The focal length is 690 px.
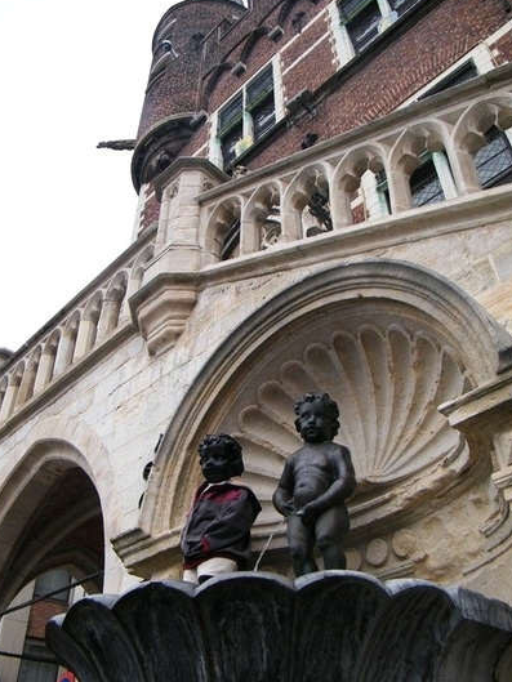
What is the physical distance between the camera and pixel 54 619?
2925mm

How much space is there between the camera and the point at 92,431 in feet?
19.5

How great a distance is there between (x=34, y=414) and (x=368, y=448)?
4.15m

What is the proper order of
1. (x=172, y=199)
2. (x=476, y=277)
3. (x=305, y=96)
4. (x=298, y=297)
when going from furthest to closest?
(x=305, y=96) > (x=172, y=199) > (x=298, y=297) > (x=476, y=277)

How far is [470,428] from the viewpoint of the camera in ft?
10.2

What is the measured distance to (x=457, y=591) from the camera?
2539 millimetres

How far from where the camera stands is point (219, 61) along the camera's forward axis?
16265 mm

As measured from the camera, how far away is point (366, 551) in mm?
4014

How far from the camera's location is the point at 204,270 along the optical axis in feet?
18.5

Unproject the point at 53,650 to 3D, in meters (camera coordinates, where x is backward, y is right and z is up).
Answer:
(-3.04, -0.91, -1.39)

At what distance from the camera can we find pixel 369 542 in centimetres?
402

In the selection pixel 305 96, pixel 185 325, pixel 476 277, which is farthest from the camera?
pixel 305 96

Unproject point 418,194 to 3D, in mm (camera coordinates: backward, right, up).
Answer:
(-8516, 2006, 1814)

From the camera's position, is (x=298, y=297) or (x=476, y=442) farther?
(x=298, y=297)

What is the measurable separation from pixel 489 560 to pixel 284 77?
1169cm

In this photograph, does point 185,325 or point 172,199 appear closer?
point 185,325

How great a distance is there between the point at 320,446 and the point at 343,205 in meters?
2.15

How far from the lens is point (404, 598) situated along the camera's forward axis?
97.8 inches

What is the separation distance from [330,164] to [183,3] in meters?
17.9

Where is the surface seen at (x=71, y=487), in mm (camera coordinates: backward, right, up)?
(-8014, -2170, -1730)

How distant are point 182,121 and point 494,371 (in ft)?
45.3

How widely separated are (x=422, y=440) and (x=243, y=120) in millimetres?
11130

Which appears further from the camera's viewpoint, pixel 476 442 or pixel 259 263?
pixel 259 263
